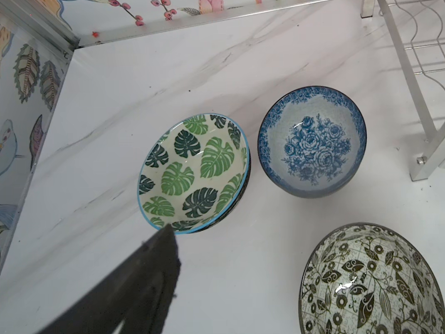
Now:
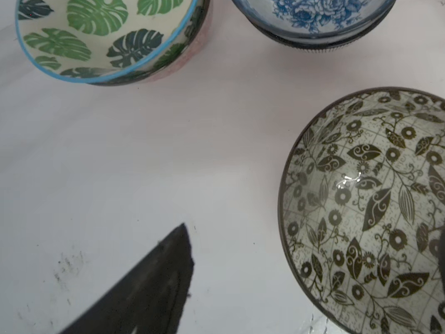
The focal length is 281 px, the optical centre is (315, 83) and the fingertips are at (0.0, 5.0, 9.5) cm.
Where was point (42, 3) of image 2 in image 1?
[150, 181]
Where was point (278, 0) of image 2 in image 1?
[290, 162]
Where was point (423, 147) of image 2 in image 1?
[389, 259]
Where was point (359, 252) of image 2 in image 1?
out of view
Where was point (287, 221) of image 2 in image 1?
[304, 320]
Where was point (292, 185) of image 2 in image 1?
[307, 293]
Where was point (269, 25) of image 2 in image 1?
[287, 187]
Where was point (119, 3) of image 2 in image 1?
[189, 171]
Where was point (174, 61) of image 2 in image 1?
[229, 212]
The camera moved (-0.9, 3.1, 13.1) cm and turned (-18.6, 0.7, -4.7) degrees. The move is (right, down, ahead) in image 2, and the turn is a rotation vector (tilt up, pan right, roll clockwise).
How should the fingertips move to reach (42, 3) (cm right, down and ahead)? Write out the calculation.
Same point in image 1: (150, 181)
Lens distortion: small
With the camera's turn undone = (150, 181) rotated by (18.6, -0.7, 4.7) degrees = (150, 73)
Parallax in x = 150 - 42 = 108 px
Pixels from centre = 150 - 315 = -165 px
Depth = (focal length * move right - pixels from centre * move ahead) / parallax = (281 * (-0.9) - (-165) * 13.1) / 108 = (-252.9 - (-2161.5)) / 108 = 1908.6 / 108 = 17.7 cm
Right of the camera: about -17.3 cm
Down from the camera: about -4.7 cm
From the fingertips = (right, down, depth) - fingertips = (-17.3, -4.7, 17.7) - (0.0, 5.0, 9.5) = (-17.3, -9.7, 8.2) cm
Between the fingers? no
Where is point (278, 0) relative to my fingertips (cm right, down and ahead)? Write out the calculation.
Same point in image 1: (290, 162)
Lens distortion: small, but non-square pixels can throw off triangulation
Depth: about 20.3 cm
Right of the camera: about -2.7 cm
Down from the camera: about -5.7 cm
From the fingertips = (right, down, depth) - fingertips = (-2.7, -5.7, 20.3) - (0.0, 5.0, 9.5) = (-2.7, -10.7, 10.8) cm
Between the fingers? no
